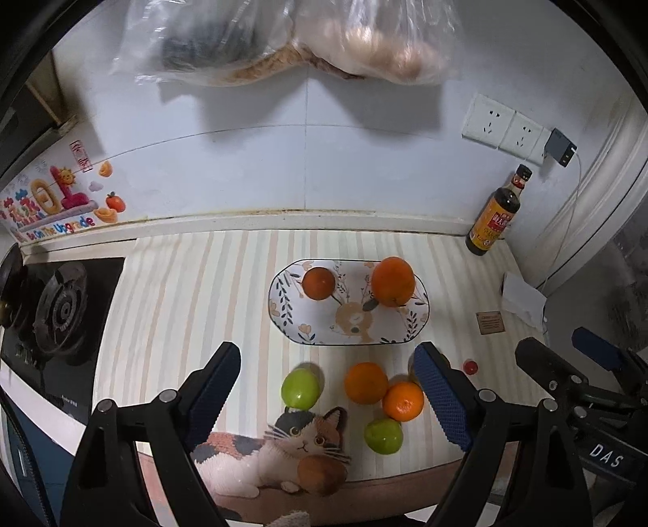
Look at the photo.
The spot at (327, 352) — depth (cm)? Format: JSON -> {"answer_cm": 38.6}
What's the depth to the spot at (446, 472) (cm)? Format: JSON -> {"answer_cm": 27.5}
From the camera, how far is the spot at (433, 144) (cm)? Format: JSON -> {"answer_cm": 35.4}
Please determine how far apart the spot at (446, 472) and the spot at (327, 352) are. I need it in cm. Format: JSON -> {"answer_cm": 30.1}
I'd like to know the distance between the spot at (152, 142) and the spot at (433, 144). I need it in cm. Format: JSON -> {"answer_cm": 48.6}
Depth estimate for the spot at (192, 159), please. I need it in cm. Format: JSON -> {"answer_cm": 35.4}
